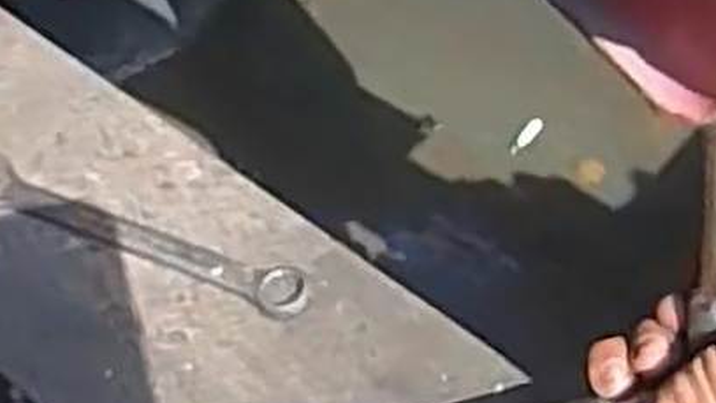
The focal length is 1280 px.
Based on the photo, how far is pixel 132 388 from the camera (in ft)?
1.634

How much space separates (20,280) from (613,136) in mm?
626

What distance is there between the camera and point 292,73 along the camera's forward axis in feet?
3.802

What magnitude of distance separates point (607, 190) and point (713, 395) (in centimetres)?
66.0

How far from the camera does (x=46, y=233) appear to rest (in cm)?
55.0

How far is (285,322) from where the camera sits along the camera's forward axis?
51.1 centimetres

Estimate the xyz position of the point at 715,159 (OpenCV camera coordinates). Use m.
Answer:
(0.106, -0.013, 0.376)

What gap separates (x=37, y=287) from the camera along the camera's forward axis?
1.745 ft

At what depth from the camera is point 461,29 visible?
1.149m

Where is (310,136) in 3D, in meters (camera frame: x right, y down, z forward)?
(-0.039, -0.055, 1.111)

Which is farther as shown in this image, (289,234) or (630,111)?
(630,111)

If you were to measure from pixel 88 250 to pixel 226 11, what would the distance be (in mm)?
680

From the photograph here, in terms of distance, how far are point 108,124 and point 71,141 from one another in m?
0.018

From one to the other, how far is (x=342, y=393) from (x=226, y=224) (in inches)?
3.97

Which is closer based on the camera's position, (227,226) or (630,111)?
(227,226)

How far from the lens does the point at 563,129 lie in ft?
3.497

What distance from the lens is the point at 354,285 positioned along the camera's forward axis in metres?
0.521

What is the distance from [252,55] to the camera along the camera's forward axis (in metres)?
1.170

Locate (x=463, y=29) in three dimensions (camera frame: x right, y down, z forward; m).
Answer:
(0.094, -0.153, 1.148)

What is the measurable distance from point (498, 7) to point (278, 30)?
0.657 feet
